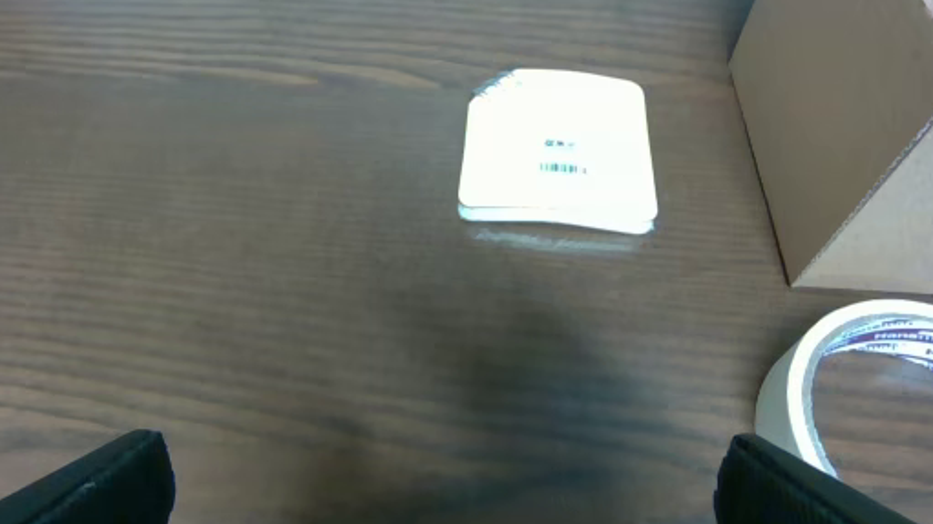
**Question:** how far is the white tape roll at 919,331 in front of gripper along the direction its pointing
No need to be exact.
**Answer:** Approximately 4 inches.

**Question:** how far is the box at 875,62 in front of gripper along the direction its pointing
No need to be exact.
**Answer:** Approximately 5 inches.

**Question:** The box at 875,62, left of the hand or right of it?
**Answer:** Right.

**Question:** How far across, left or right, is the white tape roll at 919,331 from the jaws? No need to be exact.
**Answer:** 6 inches to the right.

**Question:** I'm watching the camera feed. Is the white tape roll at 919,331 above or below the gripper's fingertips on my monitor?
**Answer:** Above.

